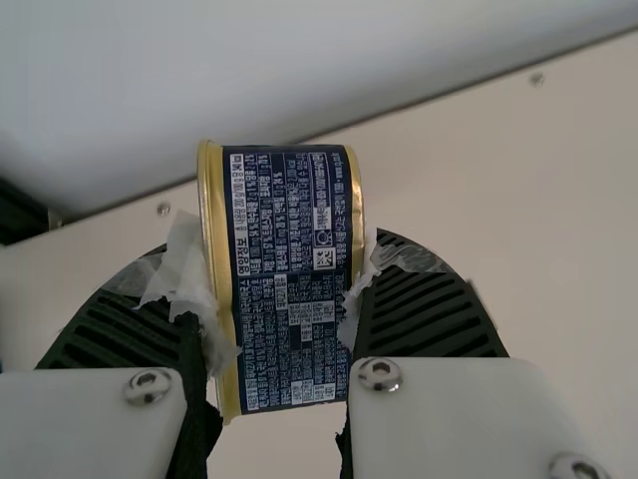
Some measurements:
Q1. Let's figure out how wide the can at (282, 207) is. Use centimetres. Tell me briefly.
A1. The span of the can at (282, 207) from edge to edge is 4.2 cm.

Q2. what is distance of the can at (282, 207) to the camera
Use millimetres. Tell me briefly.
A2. Relative to the camera, the can at (282, 207) sits at a depth of 107 mm.

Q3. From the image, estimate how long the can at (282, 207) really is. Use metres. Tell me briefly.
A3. A ruler laid along the can at (282, 207) would read about 0.078 m.

